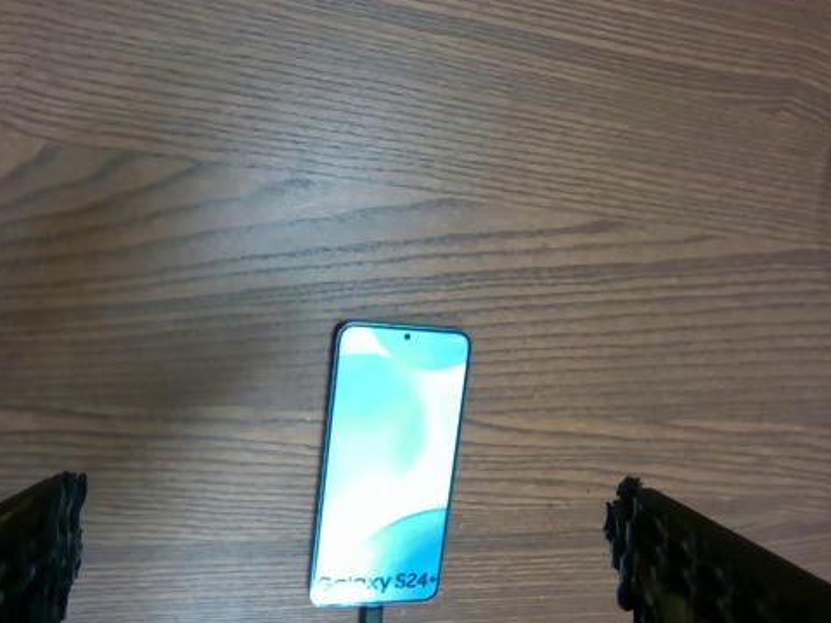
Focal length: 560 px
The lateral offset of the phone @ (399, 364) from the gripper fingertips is 25 mm right.
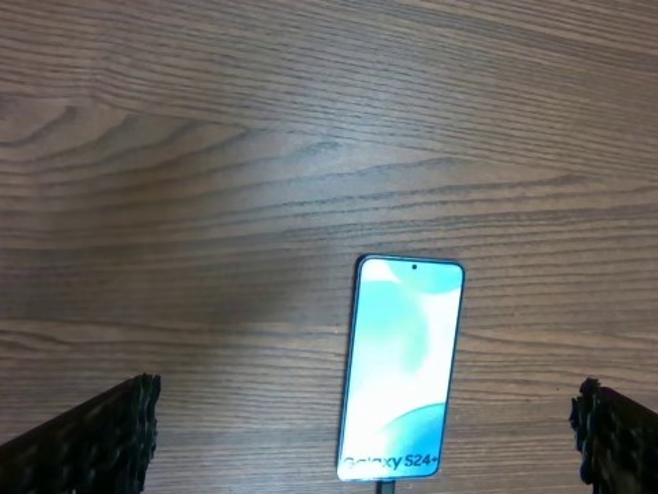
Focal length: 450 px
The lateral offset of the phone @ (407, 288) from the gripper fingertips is 25 mm right.
